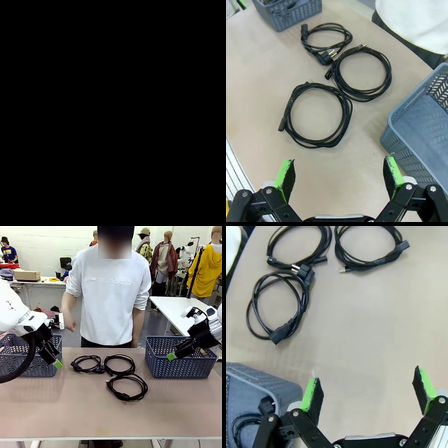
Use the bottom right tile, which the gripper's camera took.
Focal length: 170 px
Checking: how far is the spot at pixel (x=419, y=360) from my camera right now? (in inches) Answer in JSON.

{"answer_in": 11.9}

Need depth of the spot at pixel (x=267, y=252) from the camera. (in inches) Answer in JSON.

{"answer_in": 14.7}

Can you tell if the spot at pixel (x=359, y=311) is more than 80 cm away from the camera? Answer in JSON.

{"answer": false}

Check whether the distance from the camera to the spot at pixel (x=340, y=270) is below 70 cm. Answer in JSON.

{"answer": true}

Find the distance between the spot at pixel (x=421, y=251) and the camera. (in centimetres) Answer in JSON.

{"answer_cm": 32.7}

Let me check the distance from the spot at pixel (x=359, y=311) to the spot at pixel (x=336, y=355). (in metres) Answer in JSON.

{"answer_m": 0.098}

